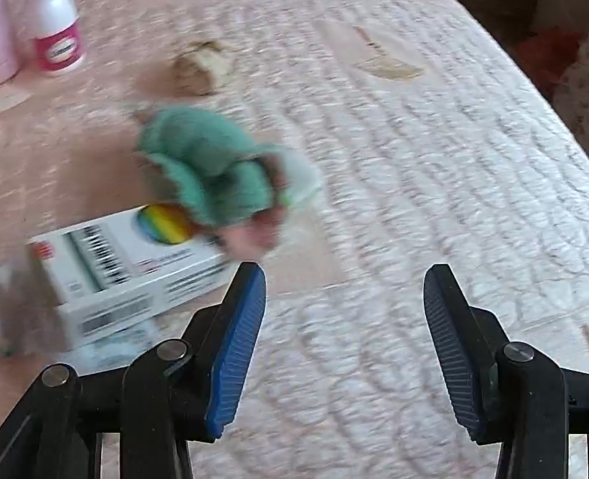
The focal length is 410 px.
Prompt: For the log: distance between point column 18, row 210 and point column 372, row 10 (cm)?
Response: 44.2 centimetres.

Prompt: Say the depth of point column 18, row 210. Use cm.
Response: 24.1 centimetres.

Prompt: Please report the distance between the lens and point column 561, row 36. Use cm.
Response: 105.0 centimetres.

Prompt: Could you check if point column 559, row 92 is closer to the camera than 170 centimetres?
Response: Yep.

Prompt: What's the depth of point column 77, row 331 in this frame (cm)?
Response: 16.1 centimetres.

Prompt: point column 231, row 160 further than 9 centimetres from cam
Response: Yep.

